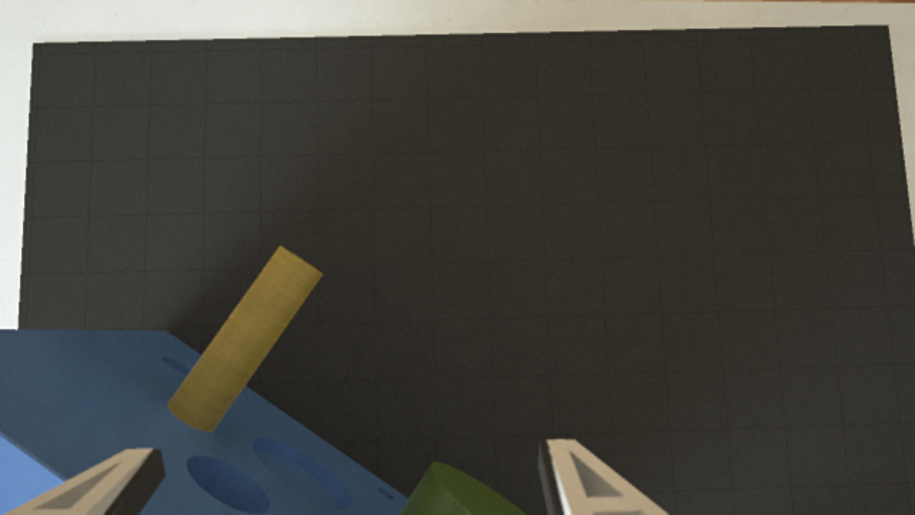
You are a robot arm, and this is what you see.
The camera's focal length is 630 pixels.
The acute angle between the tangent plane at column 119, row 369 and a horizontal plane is 90 deg.
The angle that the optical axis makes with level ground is 83 deg.
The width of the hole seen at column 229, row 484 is 1.0 inches.
